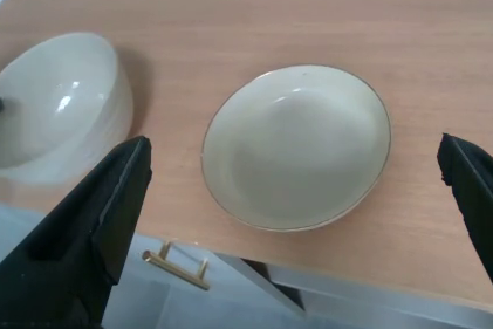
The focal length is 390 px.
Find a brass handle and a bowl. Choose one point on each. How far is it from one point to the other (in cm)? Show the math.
Brass handle: at (178, 271), depth ≈ 39.4 cm
Bowl: at (298, 139), depth ≈ 29.4 cm
Difference in the image plane ≈ 17.5 cm
Depth difference = 39.4 − 29.4 = 10.0 cm
Straight-line distance = √(difference in the image plane² + depth difference²) = √(17.5² + 10.0²) = 20.2 cm
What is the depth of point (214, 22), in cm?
40.5
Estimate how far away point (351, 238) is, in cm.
24.3
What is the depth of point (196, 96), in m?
0.35
